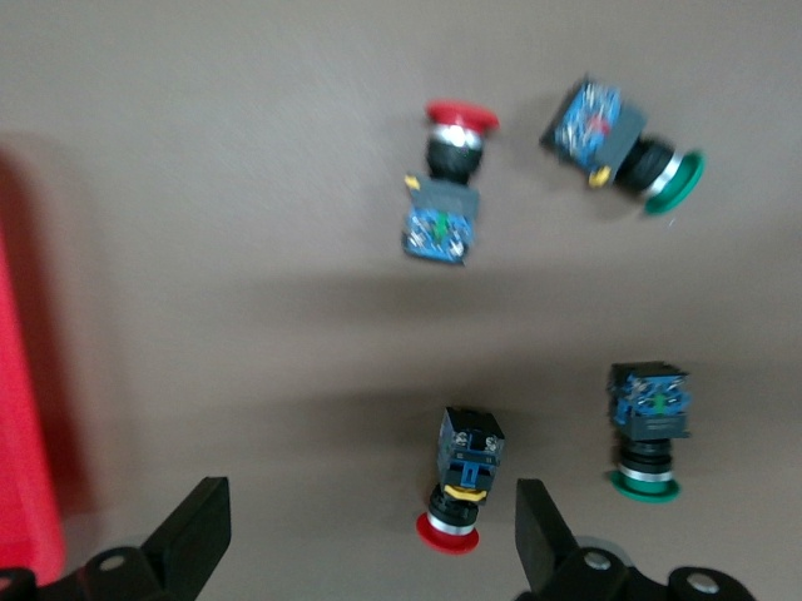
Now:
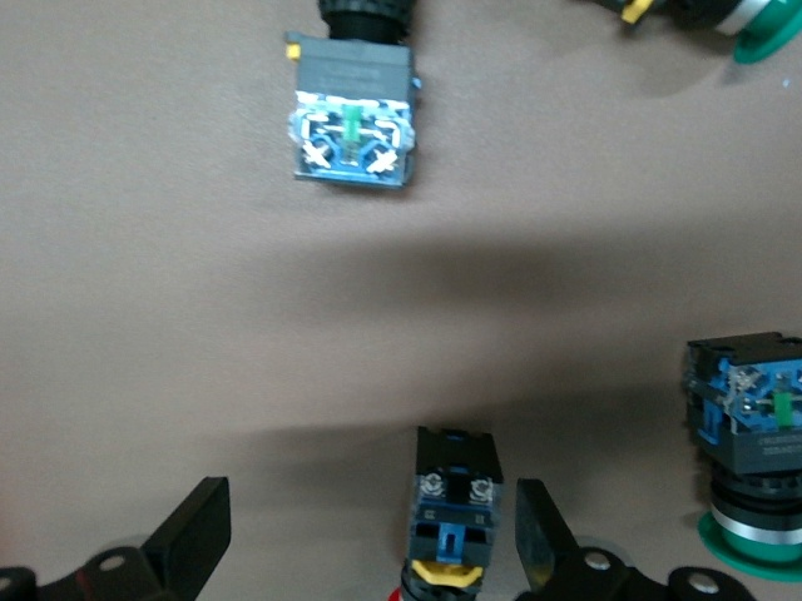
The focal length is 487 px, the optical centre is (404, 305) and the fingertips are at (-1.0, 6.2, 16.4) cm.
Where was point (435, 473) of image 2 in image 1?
[464, 432]
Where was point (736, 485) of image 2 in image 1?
[632, 448]
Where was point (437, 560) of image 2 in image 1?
[461, 485]
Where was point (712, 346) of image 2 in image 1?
[625, 367]
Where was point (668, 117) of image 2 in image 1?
[608, 232]
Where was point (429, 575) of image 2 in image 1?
[456, 493]
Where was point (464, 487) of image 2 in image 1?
[481, 441]
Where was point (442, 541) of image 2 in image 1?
[465, 473]
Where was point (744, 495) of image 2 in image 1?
[637, 453]
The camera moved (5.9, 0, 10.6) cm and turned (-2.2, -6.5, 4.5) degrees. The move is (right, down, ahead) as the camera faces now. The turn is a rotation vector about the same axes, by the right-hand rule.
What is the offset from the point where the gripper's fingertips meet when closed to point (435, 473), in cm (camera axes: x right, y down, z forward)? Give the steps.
Match in image 1: (464, 432)
Lens distortion: small
Corrected for the turn = (464, 432) rotated by (2.2, 6.5, -4.5) degrees = (530, 407)
Parallax in x = 530 − 435 = 95 px
Pixels from centre = 530 − 404 = 126 px
Depth = (focal length × move right − pixels from centre × move ahead) / parallax = (487 × 5.9 − 126 × 10.6) / 95 = (2873.3 − 1335.6) / 95 = 1537.7 / 95 = 16.2 cm
Right of the camera = (x − centre x) × depth / focal length = (435 − 404) × 16.2 / 487 = 1.0 cm
Down from the camera = (y − centre y) × depth / focal length = (473 − 305) × 16.2 / 487 = 5.6 cm
Offset = (right, down, depth) − fingertips = (1.0, 5.6, 16.2) − (-1.0, 6.2, 16.4) = (2.0, -0.6, -0.2) cm
Is that point where the fingertips would close? maybe
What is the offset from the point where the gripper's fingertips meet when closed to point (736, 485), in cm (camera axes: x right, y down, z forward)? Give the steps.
Match in image 1: (632, 448)
Lens distortion: small
Corrected for the turn = (632, 448) rotated by (2.2, 6.5, -4.5) degrees = (711, 415)
Parallax in y = 415 − 485 = -70 px
Pixels from centre = 415 − 305 = 110 px
Depth = (focal length × move down − pixels from centre × move ahead) / parallax = (487 × 0 − 110 × 10.6) / (-70) = (0 − 1166) / (-70) = -1166 / (-70) = 16.7 cm
Right of the camera = (x − centre x) × depth / focal length = (736 − 404) × 16.7 / 487 = 11.4 cm
Down from the camera = (y − centre y) × depth / focal length = (485 − 305) × 16.7 / 487 = 6.2 cm
Offset = (right, down, depth) − fingertips = (11.4, 6.2, 16.7) − (-1.0, 6.2, 16.4) = (12.4, 0.0, 0.3) cm
Is that point where the fingertips would close? no
